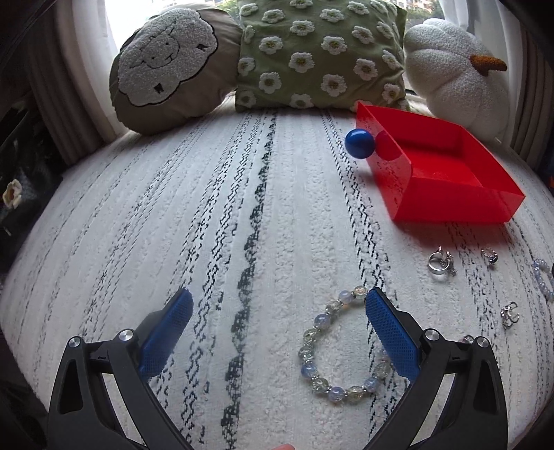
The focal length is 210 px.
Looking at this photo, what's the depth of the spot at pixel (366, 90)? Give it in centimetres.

Approximately 30.1 cm.

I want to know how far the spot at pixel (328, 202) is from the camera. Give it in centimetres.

Approximately 19.5 cm.

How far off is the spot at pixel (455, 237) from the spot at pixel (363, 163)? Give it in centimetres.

Approximately 14.0 cm.

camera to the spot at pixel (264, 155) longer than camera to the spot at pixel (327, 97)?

No.

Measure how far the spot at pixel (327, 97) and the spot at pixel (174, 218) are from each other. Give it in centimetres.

Approximately 32.5 cm.

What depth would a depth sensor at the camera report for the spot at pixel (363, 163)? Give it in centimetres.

Approximately 23.6 cm.

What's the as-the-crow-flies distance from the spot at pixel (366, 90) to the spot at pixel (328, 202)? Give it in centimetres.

Approximately 27.7 cm.

